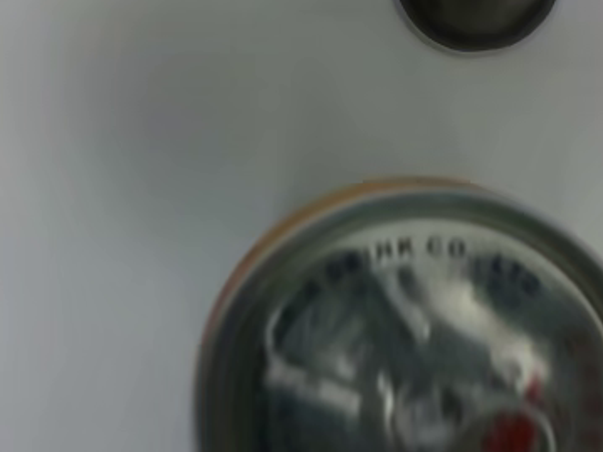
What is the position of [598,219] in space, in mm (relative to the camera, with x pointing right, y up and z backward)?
(65, 1, -220)

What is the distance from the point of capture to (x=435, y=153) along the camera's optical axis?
0.22m

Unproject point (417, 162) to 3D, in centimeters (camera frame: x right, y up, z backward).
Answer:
(2.6, 1.4, -22.3)

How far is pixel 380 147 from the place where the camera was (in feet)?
0.73

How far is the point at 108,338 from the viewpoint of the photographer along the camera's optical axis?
0.738 feet

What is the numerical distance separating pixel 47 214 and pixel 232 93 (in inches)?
1.90

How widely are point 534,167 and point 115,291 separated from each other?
9.6cm

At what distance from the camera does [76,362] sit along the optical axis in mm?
225

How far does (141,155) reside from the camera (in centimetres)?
22.6

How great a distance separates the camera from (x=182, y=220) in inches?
8.87

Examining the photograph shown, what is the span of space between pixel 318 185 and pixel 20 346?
0.241 ft

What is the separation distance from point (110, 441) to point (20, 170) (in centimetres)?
6.2

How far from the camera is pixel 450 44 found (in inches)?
8.73

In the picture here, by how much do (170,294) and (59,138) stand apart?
4.2 cm

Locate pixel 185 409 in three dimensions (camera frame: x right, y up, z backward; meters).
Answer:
(-0.025, -0.040, -0.223)

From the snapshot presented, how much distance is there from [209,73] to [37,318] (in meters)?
0.07

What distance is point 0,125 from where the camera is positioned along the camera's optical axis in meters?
0.23

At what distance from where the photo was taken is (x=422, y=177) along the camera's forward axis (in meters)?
0.22
